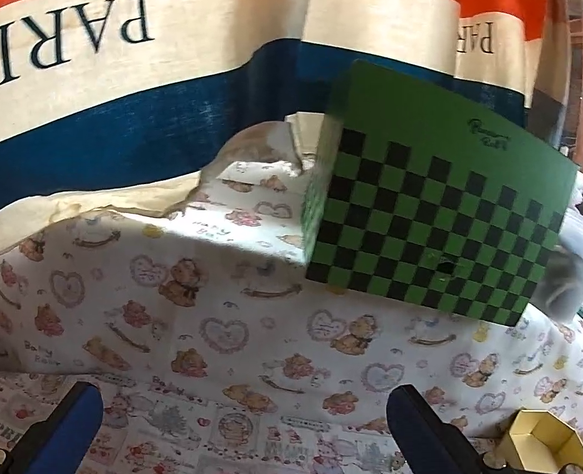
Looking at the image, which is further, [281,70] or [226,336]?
[226,336]

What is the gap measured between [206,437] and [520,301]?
0.26 meters

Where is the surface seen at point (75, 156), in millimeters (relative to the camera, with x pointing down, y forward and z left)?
(-55, 177, 130)

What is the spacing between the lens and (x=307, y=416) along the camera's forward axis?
0.886 feet

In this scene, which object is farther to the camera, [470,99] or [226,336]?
[470,99]

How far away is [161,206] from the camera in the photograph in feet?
0.77

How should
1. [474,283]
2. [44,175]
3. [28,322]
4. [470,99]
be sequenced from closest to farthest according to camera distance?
1. [44,175]
2. [474,283]
3. [28,322]
4. [470,99]

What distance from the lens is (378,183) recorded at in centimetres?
18.7

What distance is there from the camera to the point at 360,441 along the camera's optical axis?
0.26 m

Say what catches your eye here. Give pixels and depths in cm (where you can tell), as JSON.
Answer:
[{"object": "green checkered box", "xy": [439, 216], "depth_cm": 19.3}, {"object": "gold box", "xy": [547, 442]}]

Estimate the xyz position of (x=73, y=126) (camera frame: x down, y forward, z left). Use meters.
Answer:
(-0.071, 0.166, 0.125)

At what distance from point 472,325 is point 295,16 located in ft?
0.82

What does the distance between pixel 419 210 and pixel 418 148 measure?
3.6 cm

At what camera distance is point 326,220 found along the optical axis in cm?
19.5

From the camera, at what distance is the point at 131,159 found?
0.20 meters

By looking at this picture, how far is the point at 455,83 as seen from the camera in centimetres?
29.7

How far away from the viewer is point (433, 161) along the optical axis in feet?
0.59

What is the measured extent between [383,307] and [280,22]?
0.20 metres
